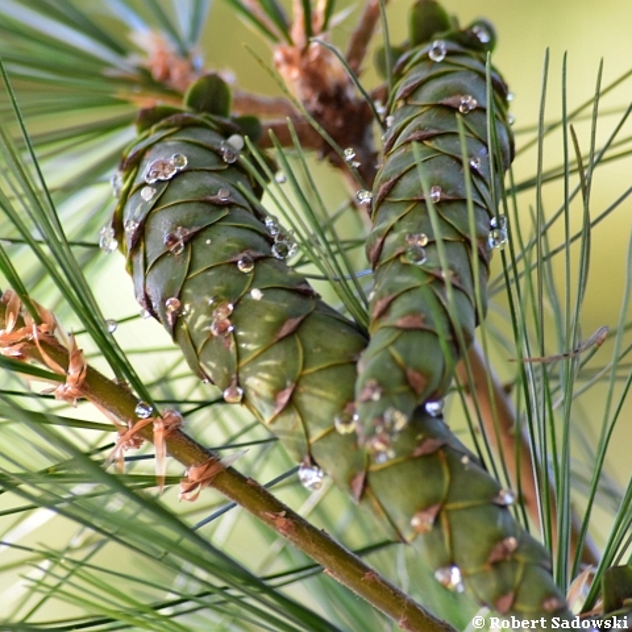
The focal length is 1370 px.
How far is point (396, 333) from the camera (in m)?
0.21
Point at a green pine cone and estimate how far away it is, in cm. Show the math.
Location: (306, 362)
Opposite edges: (128, 149), (527, 615)
Apparent span = √((527 - 128)² + (615 - 149)²) = 613 px
True span ≈ 9.9 cm
Distance = focal length · true span / apparent span = 1370 · 9.9 / 613 = 22.1 cm
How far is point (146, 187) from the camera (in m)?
0.25
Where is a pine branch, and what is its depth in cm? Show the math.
Location: (512, 441)
Opposite edges: (468, 354), (589, 565)
Apparent span = √((589 - 468)² + (565 - 354)²) = 243 px
True span ≈ 5.6 cm
Distance = focal length · true span / apparent span = 1370 · 5.6 / 243 = 31.6 cm
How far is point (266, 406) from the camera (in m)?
0.22
